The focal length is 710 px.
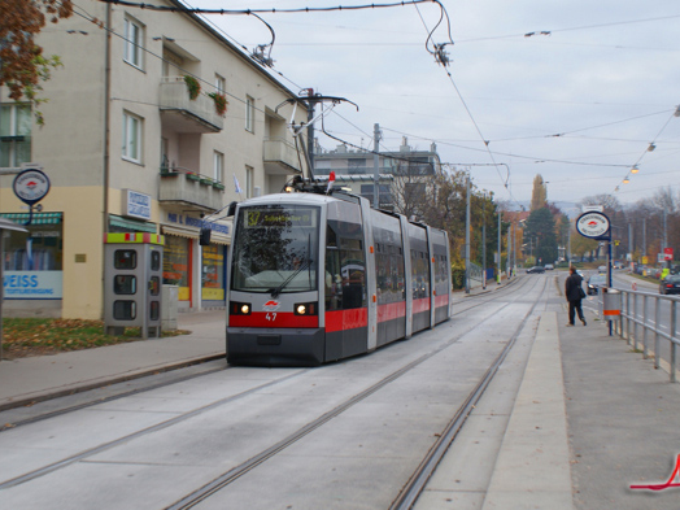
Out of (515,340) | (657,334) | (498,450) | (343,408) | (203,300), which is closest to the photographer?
(498,450)

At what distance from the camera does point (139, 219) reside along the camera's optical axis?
870 inches

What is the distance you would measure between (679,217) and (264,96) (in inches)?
1878

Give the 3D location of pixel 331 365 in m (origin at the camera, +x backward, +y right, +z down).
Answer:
(-12.87, -0.15, 1.99)

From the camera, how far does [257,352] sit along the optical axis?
478 inches

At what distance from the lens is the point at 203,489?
17.0 ft

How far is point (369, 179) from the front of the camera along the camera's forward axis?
77978 millimetres

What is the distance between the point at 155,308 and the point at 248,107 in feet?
53.7

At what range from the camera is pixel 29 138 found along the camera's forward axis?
825 inches

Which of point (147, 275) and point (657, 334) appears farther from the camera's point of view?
point (147, 275)

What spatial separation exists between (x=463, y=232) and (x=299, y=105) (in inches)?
1203

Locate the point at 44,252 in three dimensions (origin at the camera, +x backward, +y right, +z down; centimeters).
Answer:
(-2094, -871, -8)

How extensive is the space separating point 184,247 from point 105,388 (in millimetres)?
16303

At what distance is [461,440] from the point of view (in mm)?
7006

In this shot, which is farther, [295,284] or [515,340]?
[515,340]

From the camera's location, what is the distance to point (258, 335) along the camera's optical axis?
12064 mm

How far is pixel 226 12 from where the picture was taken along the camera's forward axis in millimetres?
11286

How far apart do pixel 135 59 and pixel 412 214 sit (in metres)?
33.4

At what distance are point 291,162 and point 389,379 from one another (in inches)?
940

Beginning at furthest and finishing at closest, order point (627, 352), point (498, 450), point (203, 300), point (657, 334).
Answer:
point (203, 300)
point (627, 352)
point (657, 334)
point (498, 450)

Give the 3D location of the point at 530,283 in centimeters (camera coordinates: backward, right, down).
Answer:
(-7717, 2049, 308)

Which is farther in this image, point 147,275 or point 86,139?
point 86,139

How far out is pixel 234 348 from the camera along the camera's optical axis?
12262mm
